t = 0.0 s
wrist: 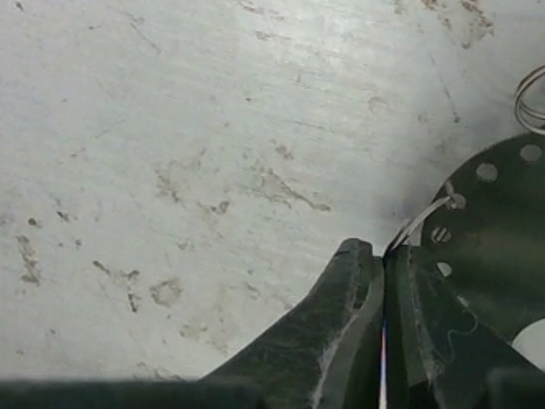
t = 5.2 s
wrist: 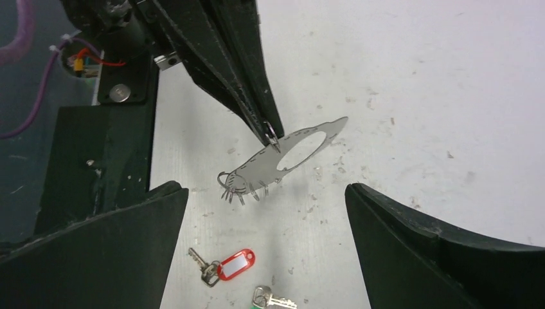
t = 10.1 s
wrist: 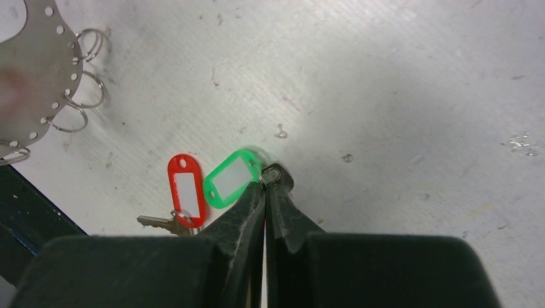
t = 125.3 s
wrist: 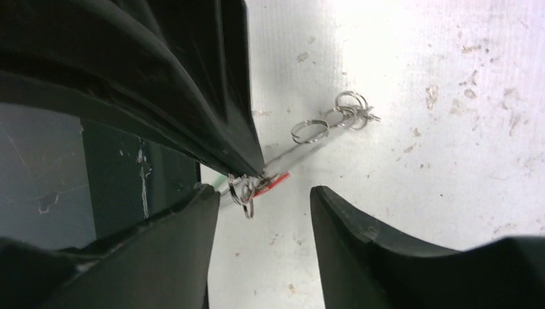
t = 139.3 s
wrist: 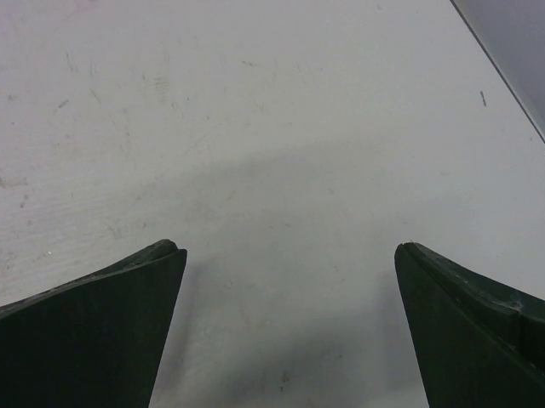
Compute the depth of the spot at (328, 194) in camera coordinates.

208 millimetres.

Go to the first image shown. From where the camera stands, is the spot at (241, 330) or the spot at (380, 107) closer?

The spot at (380, 107).

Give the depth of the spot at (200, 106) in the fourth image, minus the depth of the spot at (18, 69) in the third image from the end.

-59 millimetres.

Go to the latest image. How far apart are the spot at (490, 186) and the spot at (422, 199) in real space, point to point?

51 millimetres.

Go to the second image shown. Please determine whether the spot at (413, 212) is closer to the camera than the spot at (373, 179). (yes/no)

Yes.

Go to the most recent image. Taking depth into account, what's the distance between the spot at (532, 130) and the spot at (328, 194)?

168 millimetres.

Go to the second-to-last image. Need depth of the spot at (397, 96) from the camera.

267 millimetres.

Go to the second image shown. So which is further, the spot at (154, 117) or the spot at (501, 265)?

The spot at (154, 117).

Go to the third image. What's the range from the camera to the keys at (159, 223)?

196 millimetres.

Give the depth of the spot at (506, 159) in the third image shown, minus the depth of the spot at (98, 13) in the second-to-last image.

73 millimetres.

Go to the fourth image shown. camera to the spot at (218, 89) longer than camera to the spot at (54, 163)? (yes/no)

No.

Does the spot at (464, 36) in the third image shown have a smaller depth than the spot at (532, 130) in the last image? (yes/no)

Yes.

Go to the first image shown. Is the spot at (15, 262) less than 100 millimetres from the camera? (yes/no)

No.

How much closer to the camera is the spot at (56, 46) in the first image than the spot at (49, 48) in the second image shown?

263 millimetres.

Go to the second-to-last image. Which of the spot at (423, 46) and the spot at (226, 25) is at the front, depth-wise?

The spot at (226, 25).

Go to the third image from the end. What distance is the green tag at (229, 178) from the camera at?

165 millimetres.

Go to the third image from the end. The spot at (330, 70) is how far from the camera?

134 millimetres.

